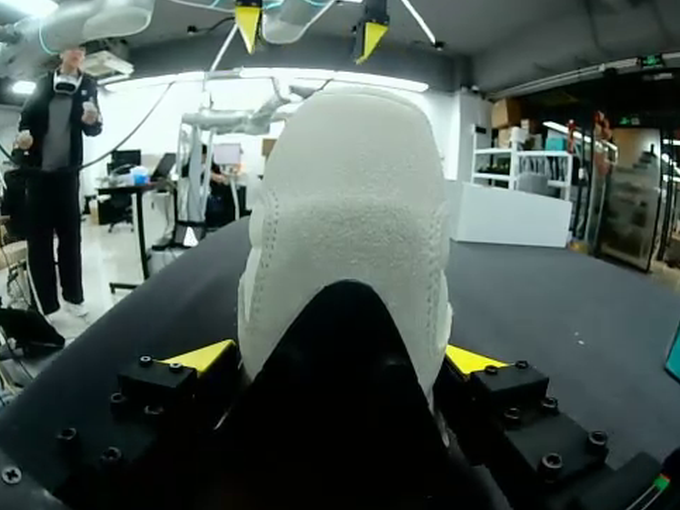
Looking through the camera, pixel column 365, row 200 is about 0.08 metres away.
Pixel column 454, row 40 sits 3.65 metres from the camera.
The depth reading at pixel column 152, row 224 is 2.09 metres.
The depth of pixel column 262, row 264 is 0.08 metres.
